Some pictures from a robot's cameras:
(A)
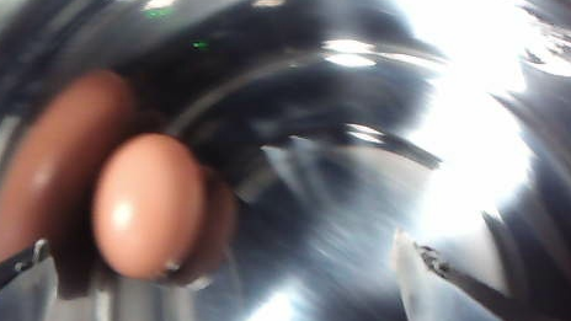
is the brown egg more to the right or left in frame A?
left
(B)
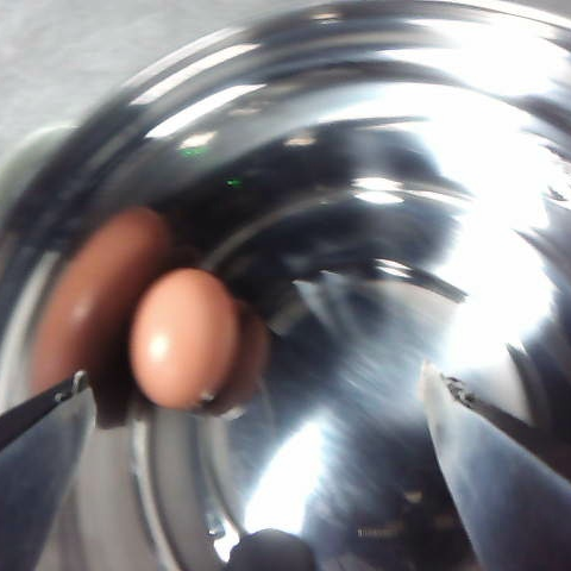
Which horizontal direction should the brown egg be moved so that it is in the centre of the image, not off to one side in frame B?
right
